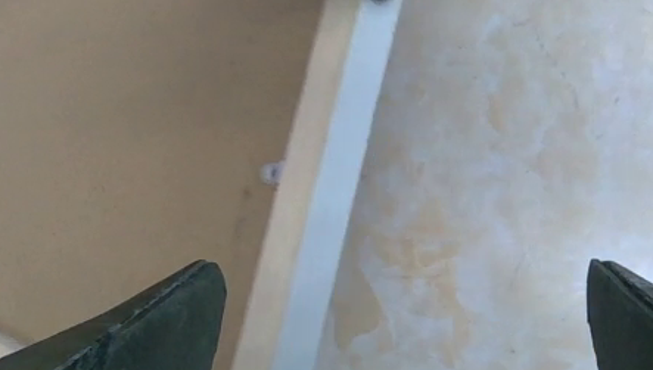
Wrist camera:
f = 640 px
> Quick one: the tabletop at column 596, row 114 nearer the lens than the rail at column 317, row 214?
no
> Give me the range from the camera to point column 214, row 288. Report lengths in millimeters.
149 mm
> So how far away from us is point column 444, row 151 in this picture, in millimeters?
324 mm
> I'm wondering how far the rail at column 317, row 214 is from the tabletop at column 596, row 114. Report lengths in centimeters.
18.5 cm
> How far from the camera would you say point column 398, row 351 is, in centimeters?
31.4 cm
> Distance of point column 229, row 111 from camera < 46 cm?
yes
